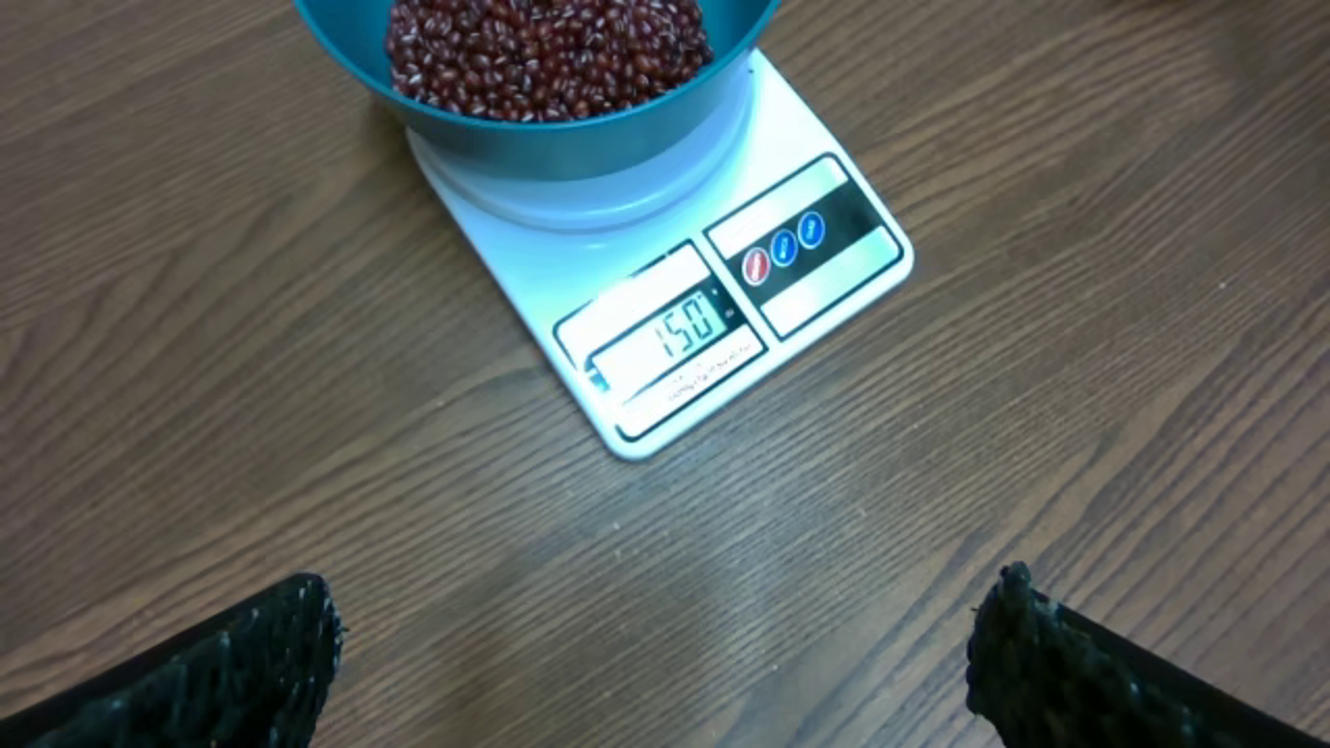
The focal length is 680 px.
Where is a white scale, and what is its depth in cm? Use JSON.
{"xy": [680, 266], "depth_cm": 27.1}
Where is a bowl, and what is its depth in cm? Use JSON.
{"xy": [584, 148], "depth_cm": 21.4}
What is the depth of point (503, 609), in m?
0.257
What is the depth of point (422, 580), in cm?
25.9
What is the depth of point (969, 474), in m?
0.274
